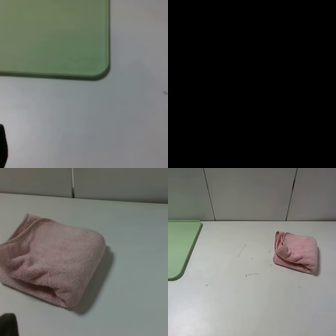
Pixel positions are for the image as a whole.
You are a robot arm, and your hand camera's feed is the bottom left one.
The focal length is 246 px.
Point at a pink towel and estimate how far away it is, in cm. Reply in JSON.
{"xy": [50, 265], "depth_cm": 42.4}
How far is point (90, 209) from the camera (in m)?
0.64
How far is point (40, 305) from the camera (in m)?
0.42
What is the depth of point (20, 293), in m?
0.44
